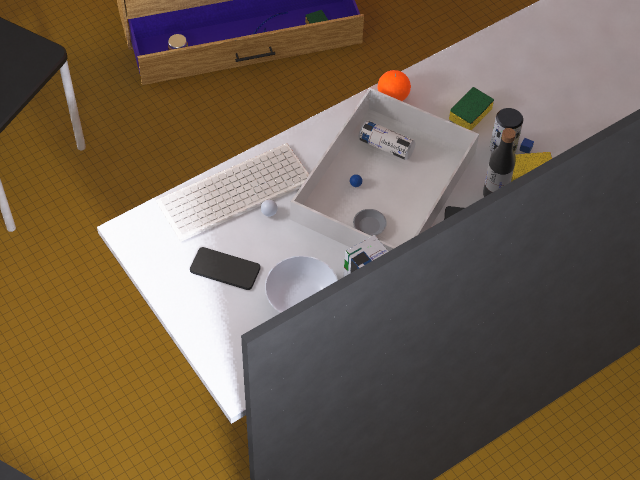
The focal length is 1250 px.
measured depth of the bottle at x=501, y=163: 2.89 m
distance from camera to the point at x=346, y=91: 4.33 m
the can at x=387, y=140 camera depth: 3.05 m
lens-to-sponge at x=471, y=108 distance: 3.13 m
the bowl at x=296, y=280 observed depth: 2.87 m
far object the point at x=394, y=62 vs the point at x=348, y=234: the point at x=394, y=62
